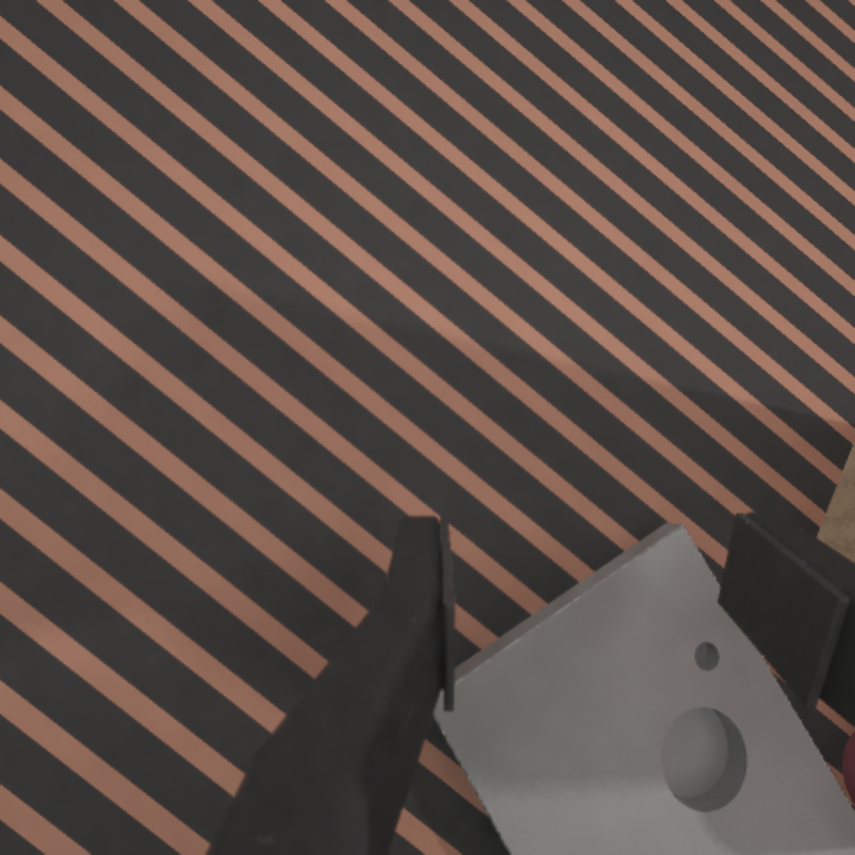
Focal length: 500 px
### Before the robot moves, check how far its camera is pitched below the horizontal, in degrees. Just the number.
77

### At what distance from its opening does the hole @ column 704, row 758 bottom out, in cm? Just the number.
0.7

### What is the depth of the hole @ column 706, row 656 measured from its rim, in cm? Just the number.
0.4

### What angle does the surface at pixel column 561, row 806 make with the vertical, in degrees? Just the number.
90

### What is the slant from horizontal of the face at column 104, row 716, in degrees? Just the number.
0

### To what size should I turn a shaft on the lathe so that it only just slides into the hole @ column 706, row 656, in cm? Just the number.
0.8

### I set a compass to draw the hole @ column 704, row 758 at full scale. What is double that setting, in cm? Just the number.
2.6

